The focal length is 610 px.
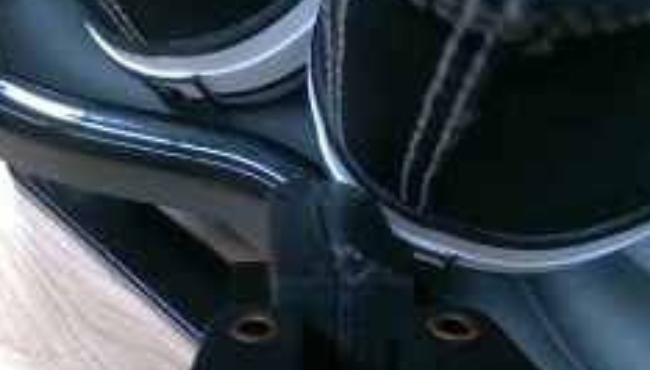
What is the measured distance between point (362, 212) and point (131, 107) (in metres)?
0.072

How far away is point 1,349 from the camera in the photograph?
208mm

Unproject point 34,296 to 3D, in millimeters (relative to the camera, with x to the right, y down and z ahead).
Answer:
(-110, 42, 219)

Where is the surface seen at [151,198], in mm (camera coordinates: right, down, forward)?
(-42, 3, 141)

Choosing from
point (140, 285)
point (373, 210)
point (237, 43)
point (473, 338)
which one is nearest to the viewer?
point (473, 338)

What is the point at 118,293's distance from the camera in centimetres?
22.5

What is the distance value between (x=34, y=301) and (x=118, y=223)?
42 millimetres

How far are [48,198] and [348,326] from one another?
0.190m

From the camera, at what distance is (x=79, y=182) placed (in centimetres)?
14.2

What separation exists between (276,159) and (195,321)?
0.112 meters

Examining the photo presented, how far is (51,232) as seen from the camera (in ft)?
0.768

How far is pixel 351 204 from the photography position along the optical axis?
0.095 meters

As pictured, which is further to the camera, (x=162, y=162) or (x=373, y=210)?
(x=162, y=162)

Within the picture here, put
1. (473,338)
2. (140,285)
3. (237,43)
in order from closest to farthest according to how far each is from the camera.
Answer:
(473,338) < (237,43) < (140,285)

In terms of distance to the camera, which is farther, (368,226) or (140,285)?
(140,285)

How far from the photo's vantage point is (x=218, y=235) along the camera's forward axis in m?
0.235

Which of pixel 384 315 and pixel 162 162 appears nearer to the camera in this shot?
pixel 384 315

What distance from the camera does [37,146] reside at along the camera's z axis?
0.445 feet

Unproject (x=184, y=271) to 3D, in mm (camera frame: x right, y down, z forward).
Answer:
(-53, 32, 222)

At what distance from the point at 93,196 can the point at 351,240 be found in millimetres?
176

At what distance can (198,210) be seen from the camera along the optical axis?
140 millimetres

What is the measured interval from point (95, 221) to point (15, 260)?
3.5 cm

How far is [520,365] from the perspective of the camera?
67 millimetres
